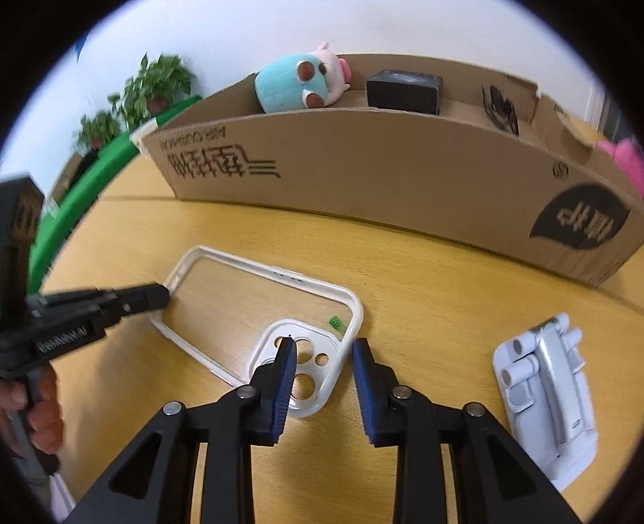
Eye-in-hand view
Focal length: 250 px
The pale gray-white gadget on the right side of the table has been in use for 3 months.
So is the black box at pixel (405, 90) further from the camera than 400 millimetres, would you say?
no
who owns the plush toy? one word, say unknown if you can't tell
Unknown
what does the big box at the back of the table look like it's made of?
It looks like brown corrugated cardboard.
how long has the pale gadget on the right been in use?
It has been in use for 3 months.
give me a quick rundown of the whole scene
A wrist or gripper camera looks over a light wood table, with dark gripper jaws with blue tips at the bottom and a hand on another black device at the left. A white phone-case-like frame lies in the middle, a pale gray-white gadget is on the right, and an open carton with a plush toy and a small black box is behind them. Green plants sit on a green surface in the back left.
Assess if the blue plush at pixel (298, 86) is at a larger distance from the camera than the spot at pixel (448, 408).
yes
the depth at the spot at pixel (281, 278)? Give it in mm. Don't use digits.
one hundred sixty-two millimetres
